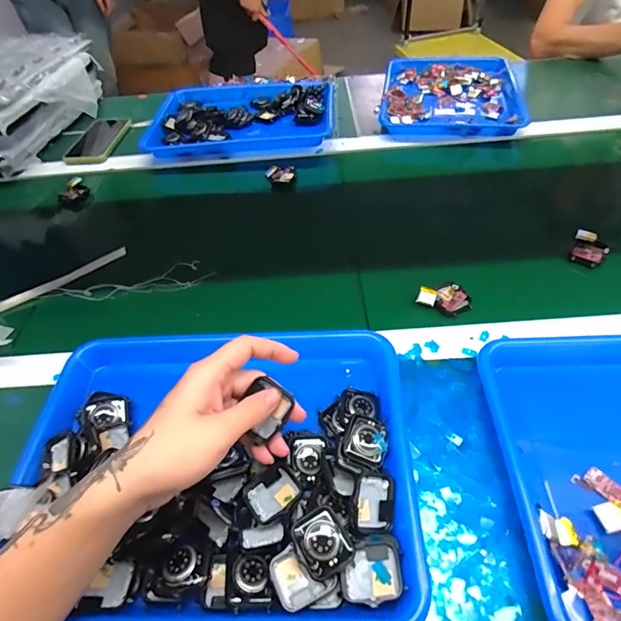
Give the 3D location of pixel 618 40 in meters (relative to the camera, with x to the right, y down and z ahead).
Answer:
(0.606, -0.531, 0.828)

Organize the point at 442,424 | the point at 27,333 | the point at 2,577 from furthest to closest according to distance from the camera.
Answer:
the point at 27,333 → the point at 442,424 → the point at 2,577

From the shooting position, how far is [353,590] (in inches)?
11.79

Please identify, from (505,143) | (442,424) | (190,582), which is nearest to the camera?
(190,582)

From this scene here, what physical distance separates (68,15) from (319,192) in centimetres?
156.9

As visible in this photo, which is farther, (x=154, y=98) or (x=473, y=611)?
(x=154, y=98)

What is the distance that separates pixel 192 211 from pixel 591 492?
2.108ft

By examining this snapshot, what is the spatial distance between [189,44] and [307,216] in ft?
6.383

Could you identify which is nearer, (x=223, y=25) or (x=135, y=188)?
(x=135, y=188)

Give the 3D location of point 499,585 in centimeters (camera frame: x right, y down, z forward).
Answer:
(13.8, 20.1, 30.7)

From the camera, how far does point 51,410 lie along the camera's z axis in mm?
395

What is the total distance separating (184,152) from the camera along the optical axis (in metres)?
0.717

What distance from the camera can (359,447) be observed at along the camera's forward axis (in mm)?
353

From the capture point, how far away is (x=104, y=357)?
0.442m

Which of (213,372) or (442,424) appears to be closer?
(213,372)

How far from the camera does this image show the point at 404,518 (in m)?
0.327

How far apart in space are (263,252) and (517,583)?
1.735 ft

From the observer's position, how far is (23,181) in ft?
2.484

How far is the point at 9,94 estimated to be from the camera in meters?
0.713

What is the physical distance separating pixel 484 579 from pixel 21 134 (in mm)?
904

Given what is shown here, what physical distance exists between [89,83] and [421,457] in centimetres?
94.3

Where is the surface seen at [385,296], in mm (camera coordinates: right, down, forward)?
(91, -17, 505)

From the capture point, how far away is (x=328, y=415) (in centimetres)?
38.9
